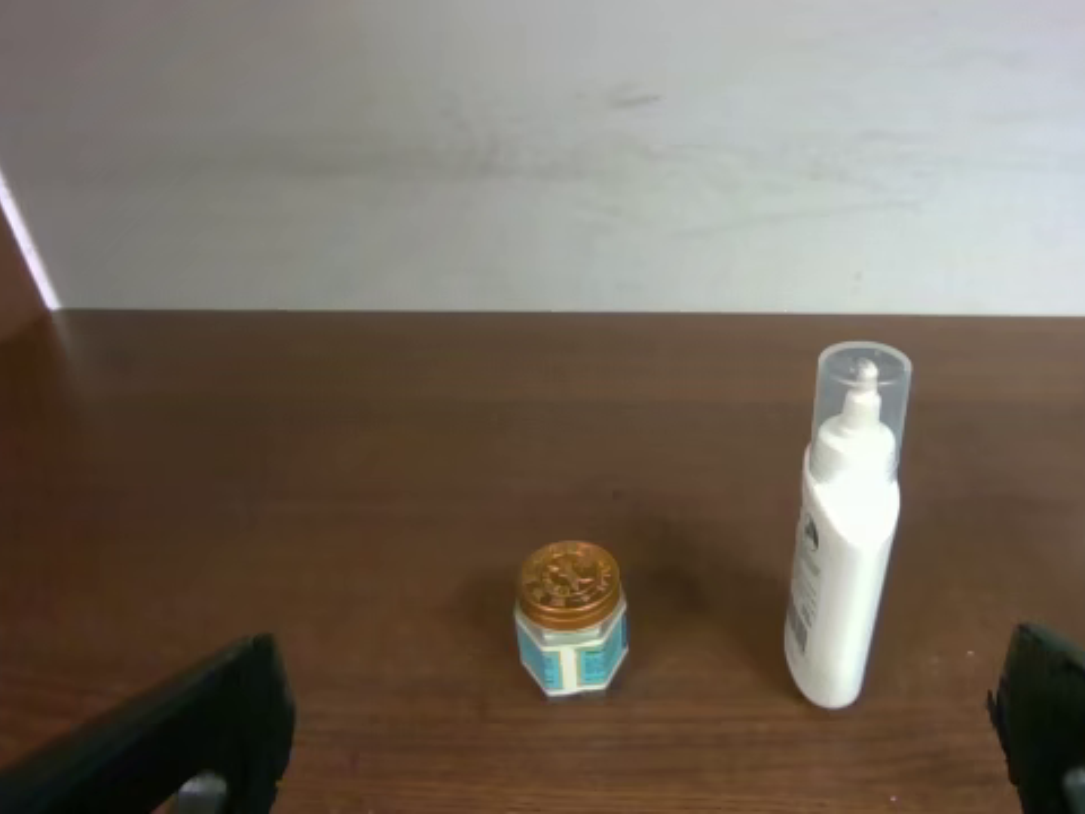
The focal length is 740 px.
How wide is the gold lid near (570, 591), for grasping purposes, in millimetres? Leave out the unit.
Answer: 38
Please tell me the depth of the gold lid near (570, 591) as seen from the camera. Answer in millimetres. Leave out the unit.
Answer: 274
